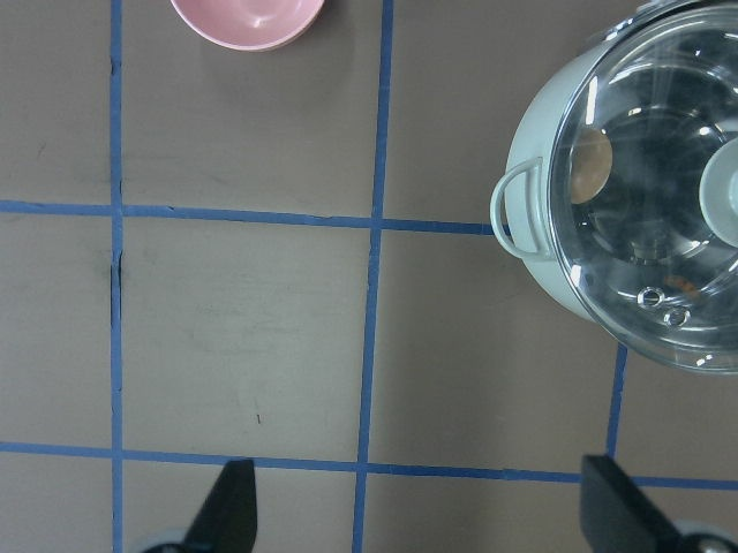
pixel (655, 101)-pixel (206, 150) closer to camera: Pixel (655, 101).
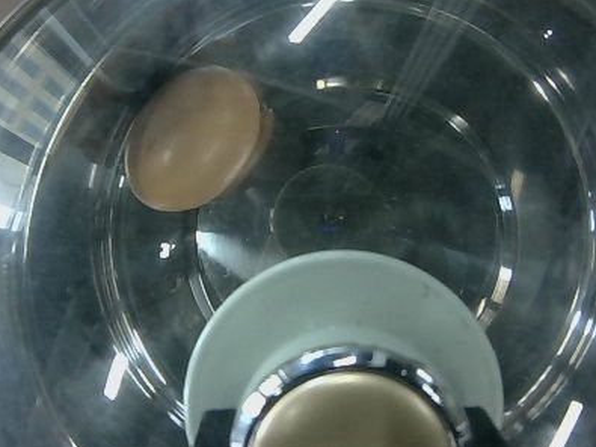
pixel (310, 413)-pixel (144, 346) closer to camera: Pixel (310, 413).
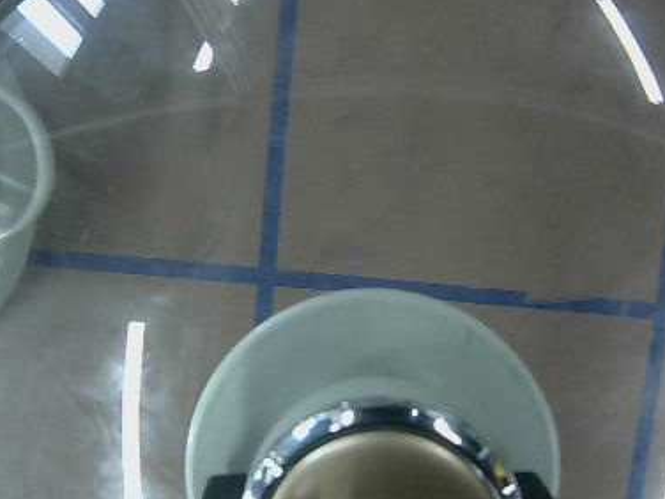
pixel (603, 381)-pixel (411, 416) closer to camera: Pixel (411, 416).
